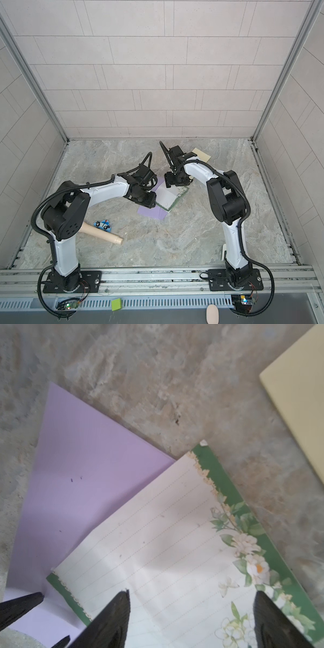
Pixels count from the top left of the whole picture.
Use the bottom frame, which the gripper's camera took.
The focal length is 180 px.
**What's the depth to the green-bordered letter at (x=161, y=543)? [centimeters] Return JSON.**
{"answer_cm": 11.3}

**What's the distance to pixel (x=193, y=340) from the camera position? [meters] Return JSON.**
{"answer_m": 0.096}

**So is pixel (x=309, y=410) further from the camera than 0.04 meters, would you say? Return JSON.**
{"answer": true}

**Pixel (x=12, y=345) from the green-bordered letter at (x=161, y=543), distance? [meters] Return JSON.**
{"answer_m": 0.148}

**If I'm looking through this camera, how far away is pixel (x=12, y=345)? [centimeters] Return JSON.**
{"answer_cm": 13.4}

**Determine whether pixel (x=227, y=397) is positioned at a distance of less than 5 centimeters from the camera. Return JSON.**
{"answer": false}

